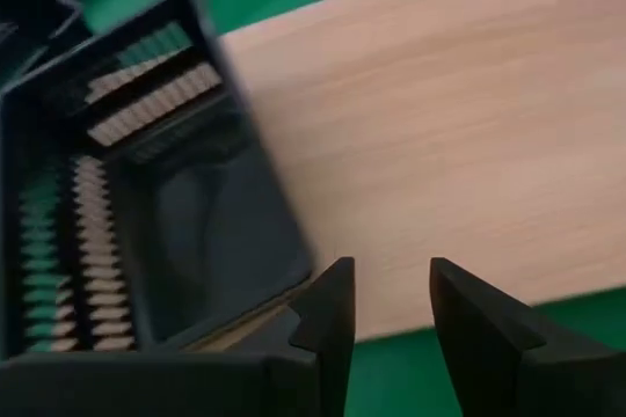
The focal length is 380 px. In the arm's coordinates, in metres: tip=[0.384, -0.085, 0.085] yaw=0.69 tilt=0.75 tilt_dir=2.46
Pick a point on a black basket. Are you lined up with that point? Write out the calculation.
Black basket: pixel (150, 242)
Where the gripper would land if it went straight down: (402, 303)
Gap right in the image: about -0.137 m
Gap up in the image: about 0.038 m
Image right, in the arm's axes = (cos(yaw), sin(yaw)) = (cos(0.69), sin(0.69)) = (0.771, 0.637)
Image up, in the arm's axes = (-sin(yaw), cos(yaw)) = (-0.637, 0.771)
Move = gap right * image right + gap up * image up = -0.137 * (0.771, 0.637) + 0.038 * (-0.637, 0.771) = (-0.130, -0.058) m
Goal = tip + move = (0.384, -0.085) + (-0.130, -0.058) = (0.254, -0.143) m
Length of the move = sqrt((-0.130)^2 + (-0.058)^2) = 0.142 m
Lined up (within 0.02 m)? 0.142 >= 0.02, so no
